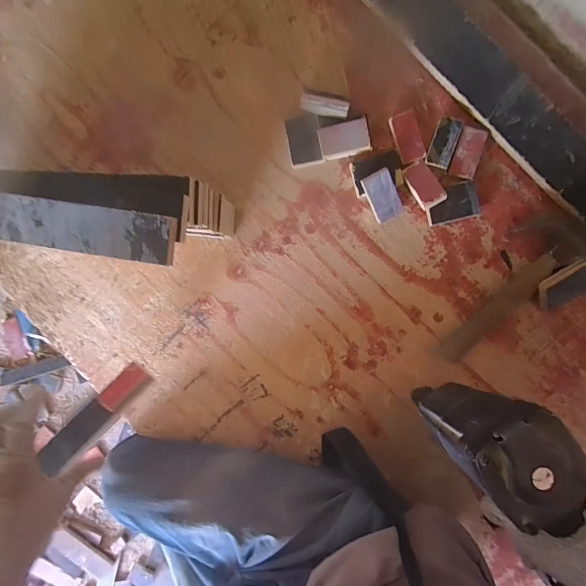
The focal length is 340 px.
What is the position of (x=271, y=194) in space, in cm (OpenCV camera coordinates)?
(-3.1, -14.3, 48.7)

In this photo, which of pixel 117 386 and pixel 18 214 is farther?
pixel 117 386

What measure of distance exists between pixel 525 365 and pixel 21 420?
615 millimetres

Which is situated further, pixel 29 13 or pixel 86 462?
pixel 29 13

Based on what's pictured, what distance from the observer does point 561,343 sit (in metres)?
0.473

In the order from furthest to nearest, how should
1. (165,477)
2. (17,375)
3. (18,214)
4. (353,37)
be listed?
(17,375) → (165,477) → (353,37) → (18,214)

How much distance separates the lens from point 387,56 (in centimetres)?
44.6

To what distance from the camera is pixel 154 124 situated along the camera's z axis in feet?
1.629

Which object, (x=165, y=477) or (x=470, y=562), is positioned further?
(x=165, y=477)

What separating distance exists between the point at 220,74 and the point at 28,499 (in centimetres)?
54.5

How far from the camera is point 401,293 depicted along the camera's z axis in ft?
1.603

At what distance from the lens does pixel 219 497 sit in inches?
18.56

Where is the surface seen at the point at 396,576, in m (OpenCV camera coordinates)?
(0.106, 0.288, 0.343)

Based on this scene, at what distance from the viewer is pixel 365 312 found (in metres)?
0.494

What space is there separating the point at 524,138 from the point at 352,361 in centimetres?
37.7

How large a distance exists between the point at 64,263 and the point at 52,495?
0.354 meters

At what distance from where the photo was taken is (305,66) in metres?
0.467

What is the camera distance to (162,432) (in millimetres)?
551

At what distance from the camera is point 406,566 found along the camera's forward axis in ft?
1.125

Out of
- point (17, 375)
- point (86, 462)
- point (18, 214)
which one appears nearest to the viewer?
point (18, 214)

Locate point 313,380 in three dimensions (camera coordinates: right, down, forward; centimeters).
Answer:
(3.0, 13.3, 51.0)

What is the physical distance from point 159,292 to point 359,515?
1.359 feet

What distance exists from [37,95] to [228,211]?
35.7cm
